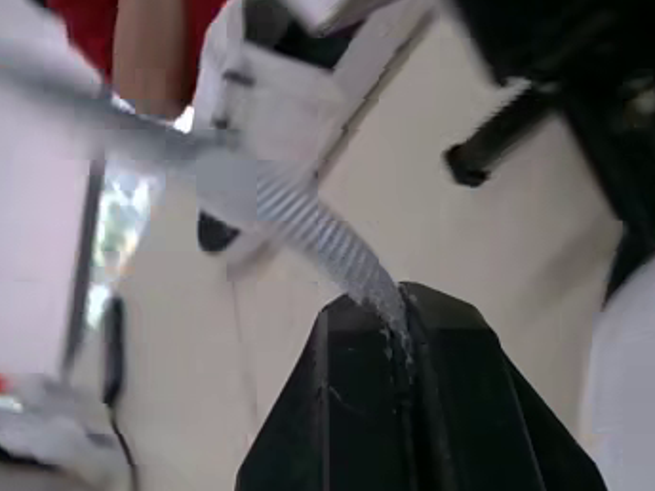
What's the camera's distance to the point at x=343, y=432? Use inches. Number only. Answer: 2.5
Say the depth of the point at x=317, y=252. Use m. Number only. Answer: 0.082
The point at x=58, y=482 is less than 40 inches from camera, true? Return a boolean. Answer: true
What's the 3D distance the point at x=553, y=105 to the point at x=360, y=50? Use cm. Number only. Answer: 19.2
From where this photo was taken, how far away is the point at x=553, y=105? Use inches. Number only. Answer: 7.3
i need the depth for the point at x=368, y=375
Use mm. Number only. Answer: 71
